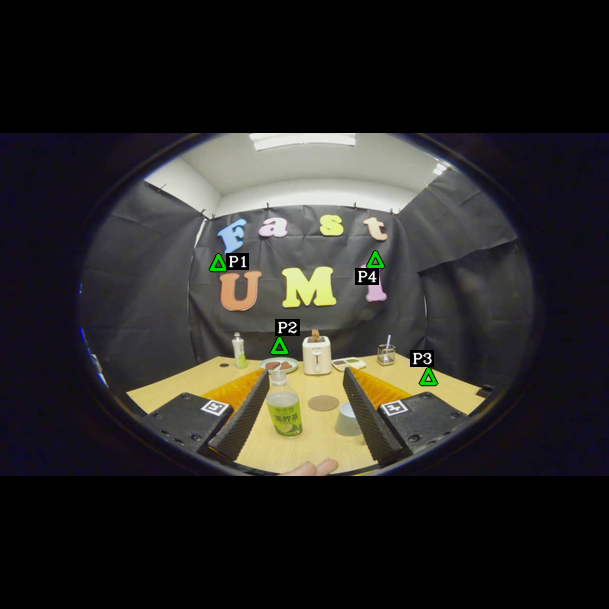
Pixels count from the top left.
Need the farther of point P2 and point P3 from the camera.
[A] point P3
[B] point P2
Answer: [B]
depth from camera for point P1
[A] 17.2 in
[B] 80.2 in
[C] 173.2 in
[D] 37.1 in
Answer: [D]
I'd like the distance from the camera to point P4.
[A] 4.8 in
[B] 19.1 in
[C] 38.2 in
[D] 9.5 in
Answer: [C]
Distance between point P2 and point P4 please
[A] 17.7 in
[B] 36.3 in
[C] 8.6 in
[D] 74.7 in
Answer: [B]
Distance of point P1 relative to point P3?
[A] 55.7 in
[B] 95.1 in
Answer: [A]
